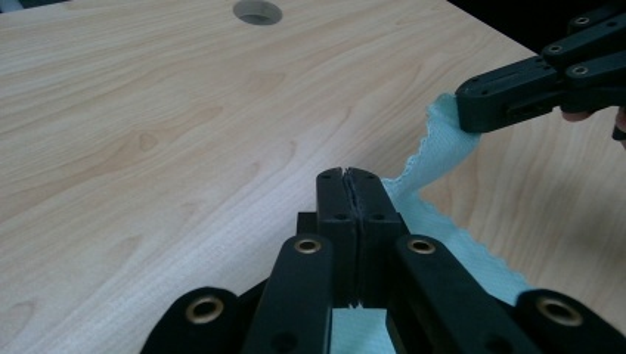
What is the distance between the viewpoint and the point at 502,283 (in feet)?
0.641

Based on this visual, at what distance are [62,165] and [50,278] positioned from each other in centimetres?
7.0

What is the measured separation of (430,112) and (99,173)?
0.631ft

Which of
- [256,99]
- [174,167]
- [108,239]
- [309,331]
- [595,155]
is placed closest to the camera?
[309,331]

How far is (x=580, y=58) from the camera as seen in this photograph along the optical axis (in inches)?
5.71

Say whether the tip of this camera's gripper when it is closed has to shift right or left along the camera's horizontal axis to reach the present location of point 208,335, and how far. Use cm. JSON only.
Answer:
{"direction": "left", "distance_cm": 2.6}

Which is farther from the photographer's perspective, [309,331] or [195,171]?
[195,171]

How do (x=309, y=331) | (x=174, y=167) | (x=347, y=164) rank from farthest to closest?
(x=347, y=164) → (x=174, y=167) → (x=309, y=331)

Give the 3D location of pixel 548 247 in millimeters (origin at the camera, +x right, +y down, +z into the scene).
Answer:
(165, 49, 223)

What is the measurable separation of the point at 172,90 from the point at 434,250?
23.4cm

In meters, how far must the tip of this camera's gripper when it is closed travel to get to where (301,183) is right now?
0.103

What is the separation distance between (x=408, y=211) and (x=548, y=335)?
0.555ft

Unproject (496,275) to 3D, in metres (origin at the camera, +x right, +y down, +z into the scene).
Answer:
(0.115, 0.061, 0.199)

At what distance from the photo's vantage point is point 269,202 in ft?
0.664

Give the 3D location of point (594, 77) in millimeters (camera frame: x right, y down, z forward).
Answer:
(115, -41, 130)

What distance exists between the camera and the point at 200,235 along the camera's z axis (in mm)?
182

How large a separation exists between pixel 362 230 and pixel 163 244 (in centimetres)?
13.7

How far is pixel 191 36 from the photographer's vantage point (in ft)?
0.934

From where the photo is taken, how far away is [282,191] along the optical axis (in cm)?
20.9

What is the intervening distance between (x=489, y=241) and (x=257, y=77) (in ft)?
0.709

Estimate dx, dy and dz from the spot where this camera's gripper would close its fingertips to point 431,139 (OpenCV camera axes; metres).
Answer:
(0.047, -0.026, 0.039)

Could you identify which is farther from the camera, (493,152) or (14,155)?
(493,152)

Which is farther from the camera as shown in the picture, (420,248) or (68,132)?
(68,132)

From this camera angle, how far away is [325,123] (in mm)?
252

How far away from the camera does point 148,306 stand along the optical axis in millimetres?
157

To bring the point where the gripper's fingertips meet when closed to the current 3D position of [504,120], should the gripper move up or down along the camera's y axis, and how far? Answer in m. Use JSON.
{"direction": "up", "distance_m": 0.035}

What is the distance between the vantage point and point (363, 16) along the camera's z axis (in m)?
0.363
